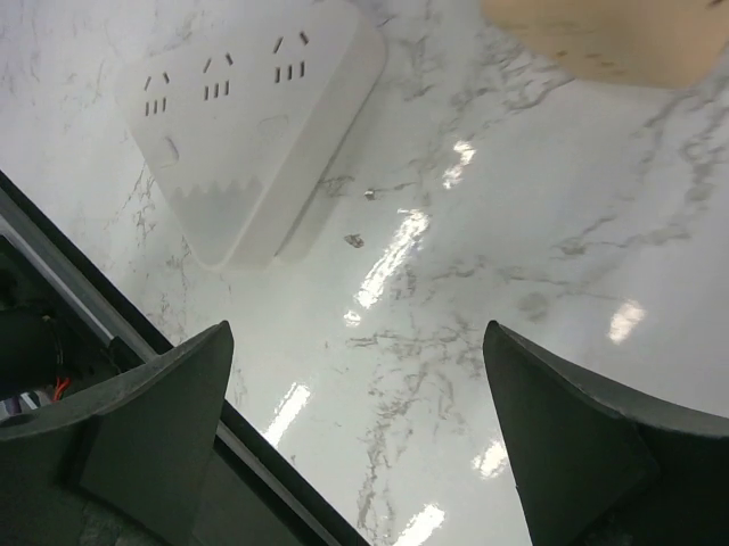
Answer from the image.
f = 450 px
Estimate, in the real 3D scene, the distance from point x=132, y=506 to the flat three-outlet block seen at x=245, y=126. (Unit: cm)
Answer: Measured point to point, point x=132, y=506 and the flat three-outlet block seen at x=245, y=126 are 16.5 cm apart.
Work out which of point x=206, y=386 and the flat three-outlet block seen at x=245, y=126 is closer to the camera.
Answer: Depth-wise, of point x=206, y=386 and the flat three-outlet block seen at x=245, y=126, the nearer is point x=206, y=386.
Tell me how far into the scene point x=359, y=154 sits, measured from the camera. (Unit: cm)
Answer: Measured from the camera, point x=359, y=154 is 22.5 cm away.
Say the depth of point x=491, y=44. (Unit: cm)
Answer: Seen from the camera, point x=491, y=44 lies at a depth of 19.2 cm.
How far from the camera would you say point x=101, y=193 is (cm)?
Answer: The image puts point x=101, y=193 at a depth of 30.7 cm.
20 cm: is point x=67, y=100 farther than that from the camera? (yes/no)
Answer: yes
